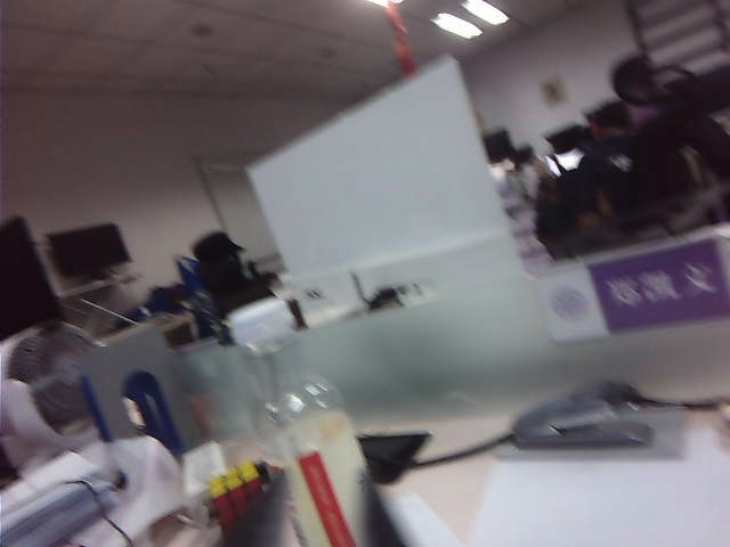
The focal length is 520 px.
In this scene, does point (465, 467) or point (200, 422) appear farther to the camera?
point (200, 422)

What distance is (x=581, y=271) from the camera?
564mm

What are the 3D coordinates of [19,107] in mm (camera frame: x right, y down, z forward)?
(-2895, -1353, 4275)

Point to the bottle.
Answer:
(314, 457)

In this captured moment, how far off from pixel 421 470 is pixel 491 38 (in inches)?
265.28

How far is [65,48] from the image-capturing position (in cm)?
398.1

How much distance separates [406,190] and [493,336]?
11.21 inches

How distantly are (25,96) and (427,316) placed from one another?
4.93 m

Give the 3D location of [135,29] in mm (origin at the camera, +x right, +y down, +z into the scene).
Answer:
(-1830, -1882, 4034)

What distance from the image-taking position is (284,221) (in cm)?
104.1

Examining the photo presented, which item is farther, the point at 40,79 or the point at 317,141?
the point at 40,79

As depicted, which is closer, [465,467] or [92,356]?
[465,467]

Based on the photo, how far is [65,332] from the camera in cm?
106.4

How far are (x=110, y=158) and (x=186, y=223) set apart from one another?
0.86 metres

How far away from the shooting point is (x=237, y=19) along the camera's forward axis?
4394mm

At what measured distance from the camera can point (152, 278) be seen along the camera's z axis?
15.417ft

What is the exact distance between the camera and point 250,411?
90.5 cm

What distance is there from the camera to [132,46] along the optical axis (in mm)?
4250
